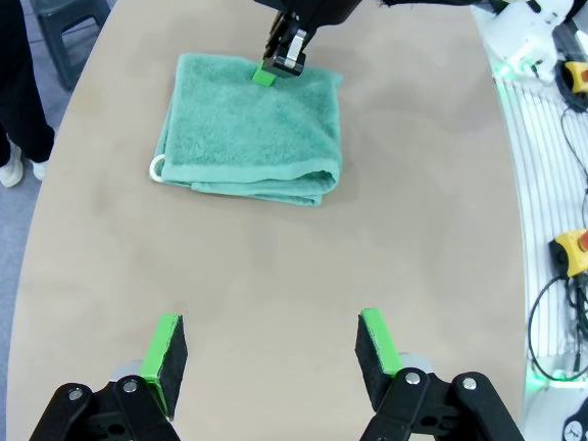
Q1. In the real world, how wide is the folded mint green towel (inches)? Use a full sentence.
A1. The folded mint green towel is roughly 7.8 inches across.

